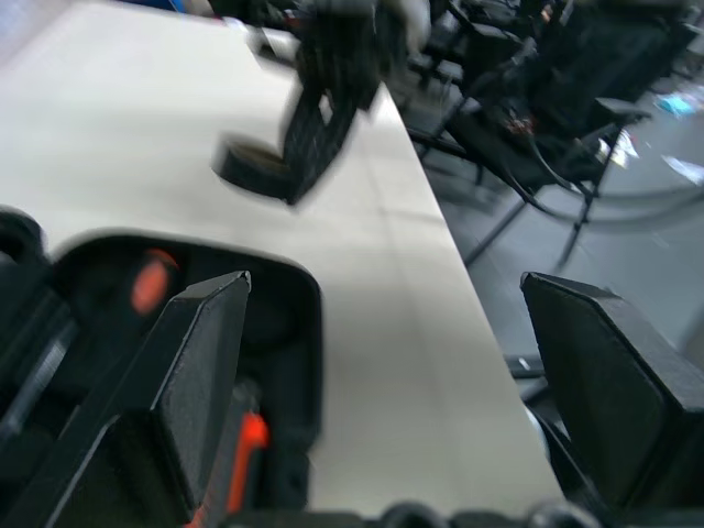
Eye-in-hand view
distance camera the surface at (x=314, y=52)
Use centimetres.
Approx. 20.7 centimetres
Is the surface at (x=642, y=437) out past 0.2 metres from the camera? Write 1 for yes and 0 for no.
0
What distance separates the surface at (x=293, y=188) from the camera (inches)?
Approx. 9.2 inches
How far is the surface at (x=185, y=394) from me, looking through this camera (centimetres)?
Approx. 6.5 centimetres
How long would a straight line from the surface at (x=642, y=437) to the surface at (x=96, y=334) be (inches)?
Approx. 8.1 inches
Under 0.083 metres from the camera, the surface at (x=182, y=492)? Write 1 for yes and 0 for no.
1
